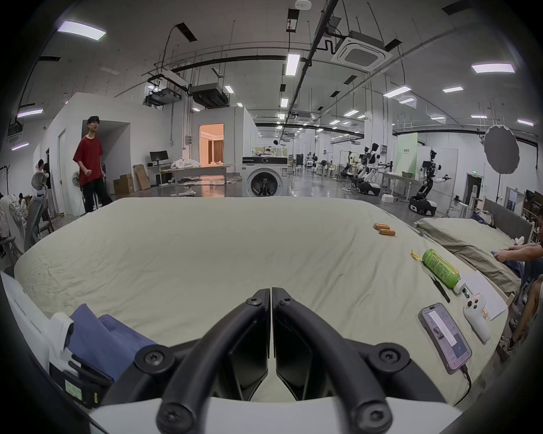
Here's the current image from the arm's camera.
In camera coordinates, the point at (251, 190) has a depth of 2.11 meters.
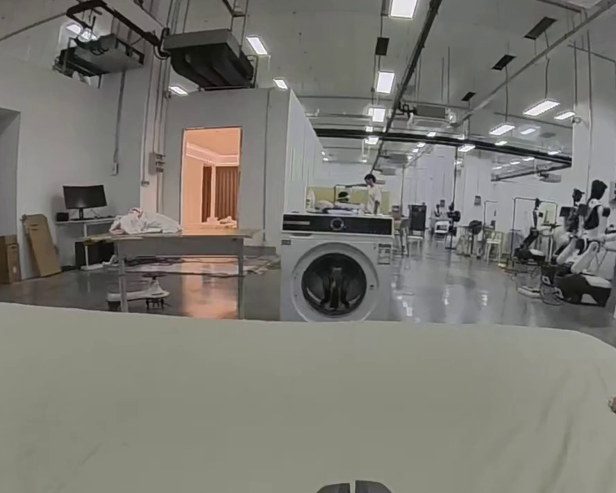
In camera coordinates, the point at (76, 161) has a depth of 5.78 meters.
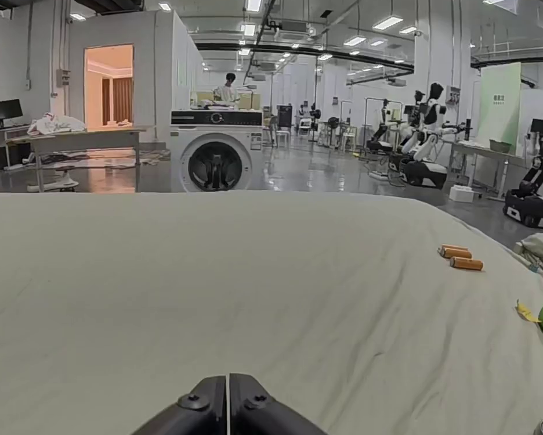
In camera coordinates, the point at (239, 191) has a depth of 1.05 meters.
